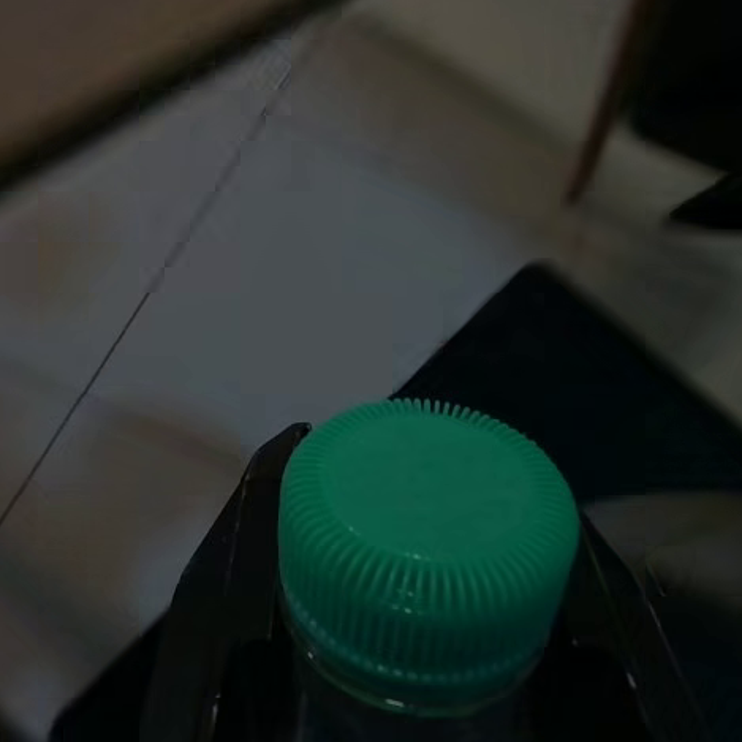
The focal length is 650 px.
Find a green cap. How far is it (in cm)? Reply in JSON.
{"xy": [427, 519], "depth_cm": 6.4}
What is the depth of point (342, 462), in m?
0.071
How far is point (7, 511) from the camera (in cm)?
81.3
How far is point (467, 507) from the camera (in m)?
0.066
